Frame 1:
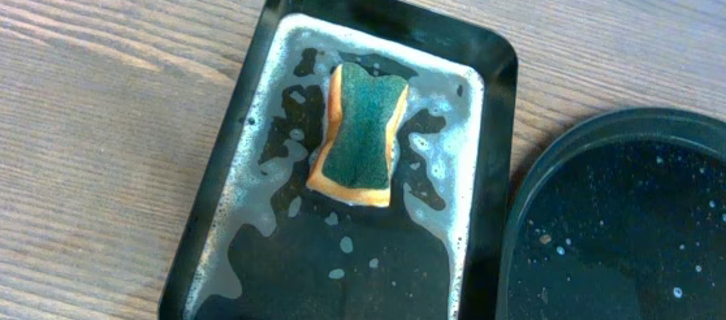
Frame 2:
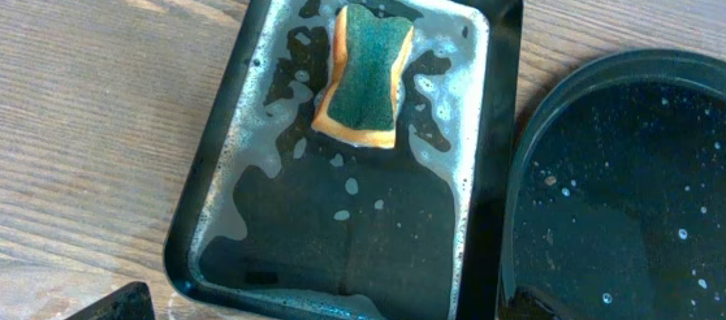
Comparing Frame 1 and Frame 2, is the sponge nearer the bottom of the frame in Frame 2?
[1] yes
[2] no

[2] no

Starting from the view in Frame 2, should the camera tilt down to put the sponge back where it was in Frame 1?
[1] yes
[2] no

[2] no

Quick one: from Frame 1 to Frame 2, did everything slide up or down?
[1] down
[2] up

[2] up

